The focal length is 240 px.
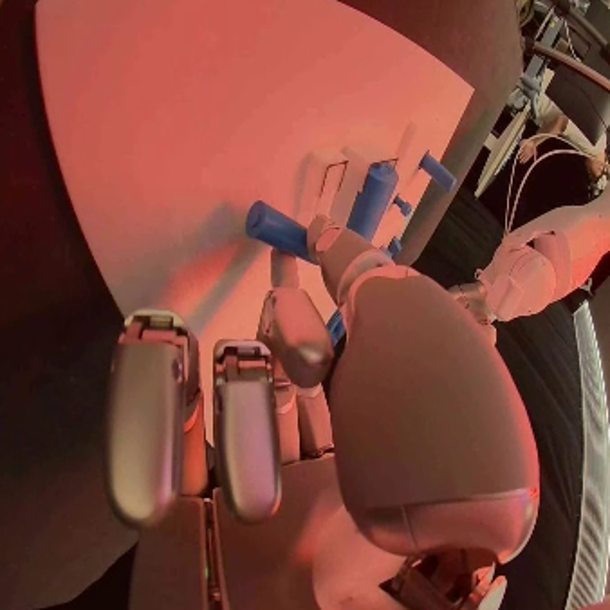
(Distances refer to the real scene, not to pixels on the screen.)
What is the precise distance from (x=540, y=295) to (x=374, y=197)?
1.026ft

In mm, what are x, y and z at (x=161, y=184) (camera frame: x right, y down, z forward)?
(-55, -36, 80)

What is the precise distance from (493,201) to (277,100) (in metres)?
2.53

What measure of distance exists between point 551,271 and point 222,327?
16.59 inches

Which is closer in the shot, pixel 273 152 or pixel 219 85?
pixel 219 85

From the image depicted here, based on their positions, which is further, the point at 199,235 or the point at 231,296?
the point at 231,296

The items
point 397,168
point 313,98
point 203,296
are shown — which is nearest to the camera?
point 313,98

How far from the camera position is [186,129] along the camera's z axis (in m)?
0.07

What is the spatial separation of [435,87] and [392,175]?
0.10m

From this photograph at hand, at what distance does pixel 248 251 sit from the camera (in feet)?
0.46

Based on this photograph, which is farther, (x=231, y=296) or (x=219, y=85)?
(x=231, y=296)

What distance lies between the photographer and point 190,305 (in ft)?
0.43

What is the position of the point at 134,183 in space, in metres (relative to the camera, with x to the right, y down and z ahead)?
(-0.061, -0.034, 0.072)

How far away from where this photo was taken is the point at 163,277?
0.344 feet

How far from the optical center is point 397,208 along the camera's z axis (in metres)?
0.27

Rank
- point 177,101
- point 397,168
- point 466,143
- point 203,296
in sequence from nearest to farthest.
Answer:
1. point 177,101
2. point 203,296
3. point 397,168
4. point 466,143

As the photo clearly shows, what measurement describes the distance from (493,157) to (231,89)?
1.85m

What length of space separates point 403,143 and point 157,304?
20.9 cm

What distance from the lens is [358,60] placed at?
10.3 centimetres

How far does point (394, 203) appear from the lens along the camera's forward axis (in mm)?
242

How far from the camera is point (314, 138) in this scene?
12.2 cm

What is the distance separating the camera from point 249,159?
0.10 m

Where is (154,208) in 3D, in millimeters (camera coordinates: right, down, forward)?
(-59, -30, 83)
